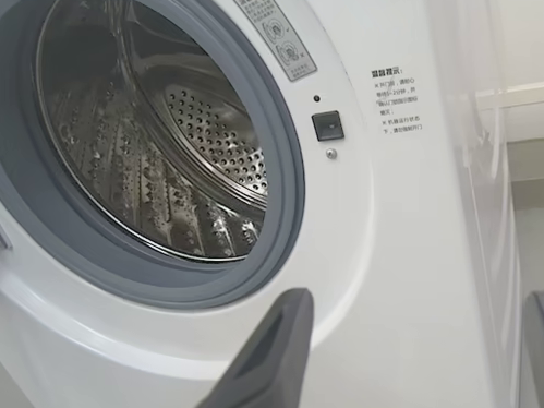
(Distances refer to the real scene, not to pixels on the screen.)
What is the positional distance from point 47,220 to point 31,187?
0.035 meters

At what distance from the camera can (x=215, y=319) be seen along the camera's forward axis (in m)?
0.553

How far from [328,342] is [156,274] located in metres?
0.196

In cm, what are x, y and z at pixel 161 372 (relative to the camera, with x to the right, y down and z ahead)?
(-11.1, 17.6, 59.3)

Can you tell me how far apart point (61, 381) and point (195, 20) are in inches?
18.38

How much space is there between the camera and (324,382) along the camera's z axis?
0.505 m

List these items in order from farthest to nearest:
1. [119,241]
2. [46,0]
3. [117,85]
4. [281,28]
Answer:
[117,85] > [119,241] > [46,0] > [281,28]

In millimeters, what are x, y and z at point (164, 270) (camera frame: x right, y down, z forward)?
(-106, 67, 582)

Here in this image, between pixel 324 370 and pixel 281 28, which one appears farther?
pixel 324 370

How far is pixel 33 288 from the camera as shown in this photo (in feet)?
2.048

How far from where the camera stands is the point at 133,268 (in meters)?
0.579

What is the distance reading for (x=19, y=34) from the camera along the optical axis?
51.8 centimetres

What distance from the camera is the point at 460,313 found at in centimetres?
40.5

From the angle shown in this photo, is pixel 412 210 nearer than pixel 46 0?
Yes

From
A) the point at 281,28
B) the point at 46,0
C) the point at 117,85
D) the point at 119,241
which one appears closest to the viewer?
the point at 281,28

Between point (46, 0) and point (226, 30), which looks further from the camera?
point (46, 0)

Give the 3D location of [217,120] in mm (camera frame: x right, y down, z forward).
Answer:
(-71, -115, 781)

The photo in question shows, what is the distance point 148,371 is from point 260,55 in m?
0.364

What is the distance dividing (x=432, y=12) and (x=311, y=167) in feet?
0.498

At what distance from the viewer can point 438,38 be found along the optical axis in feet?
1.080

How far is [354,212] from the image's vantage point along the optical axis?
1.391ft

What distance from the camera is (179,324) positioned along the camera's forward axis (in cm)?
57.4

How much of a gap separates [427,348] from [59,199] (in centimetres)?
38.7
